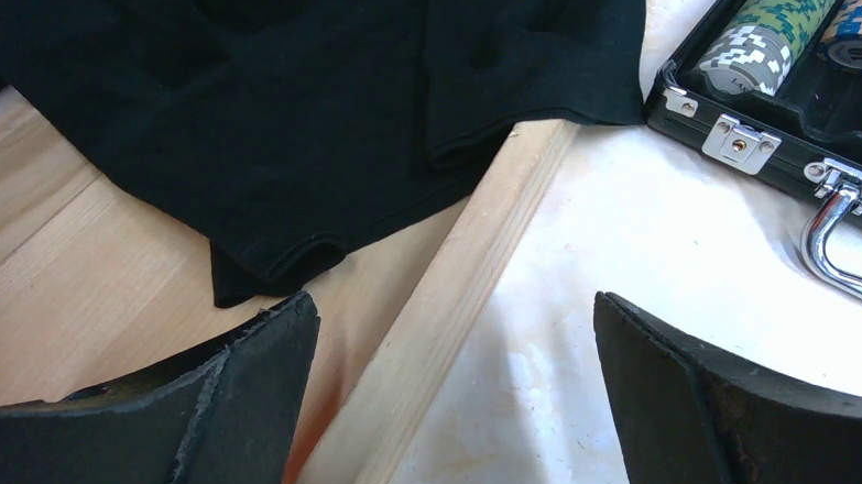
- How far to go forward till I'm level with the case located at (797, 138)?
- 9.3 centimeters.
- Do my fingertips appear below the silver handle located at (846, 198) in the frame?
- Yep.
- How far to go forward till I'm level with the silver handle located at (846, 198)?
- 6.2 centimeters.
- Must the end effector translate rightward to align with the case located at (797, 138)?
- Yep.
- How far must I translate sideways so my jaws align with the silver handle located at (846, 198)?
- 16.6 centimeters to the right.
